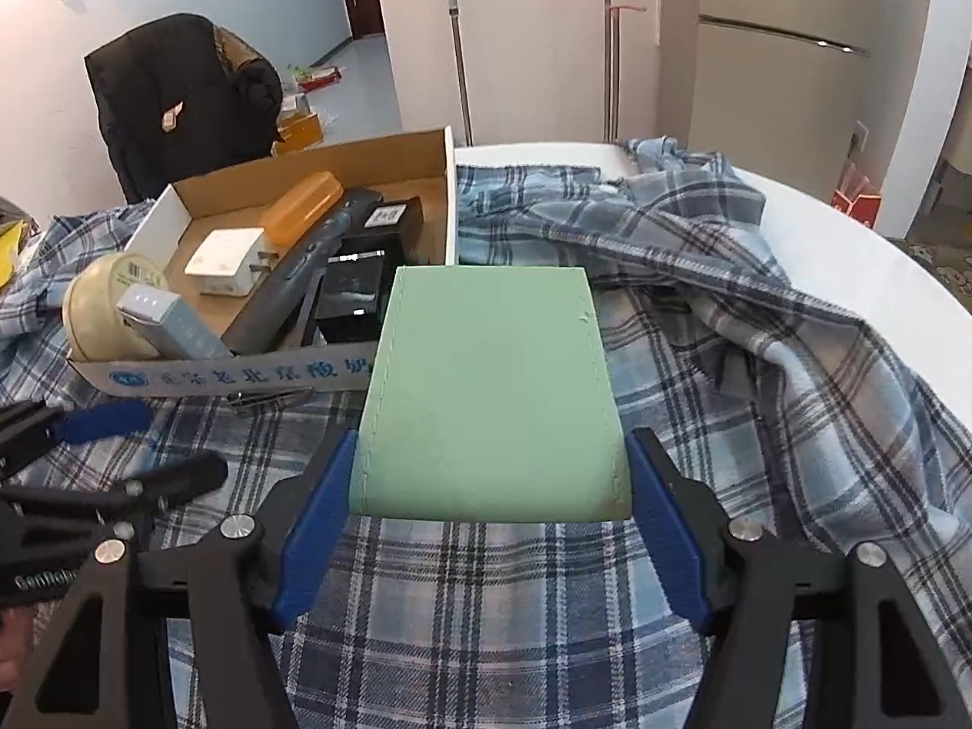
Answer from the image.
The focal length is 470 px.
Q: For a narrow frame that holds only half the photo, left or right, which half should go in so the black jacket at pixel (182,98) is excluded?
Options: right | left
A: right
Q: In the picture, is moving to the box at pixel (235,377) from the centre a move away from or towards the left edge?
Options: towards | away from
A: towards
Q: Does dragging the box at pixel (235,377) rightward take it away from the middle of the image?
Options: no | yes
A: no
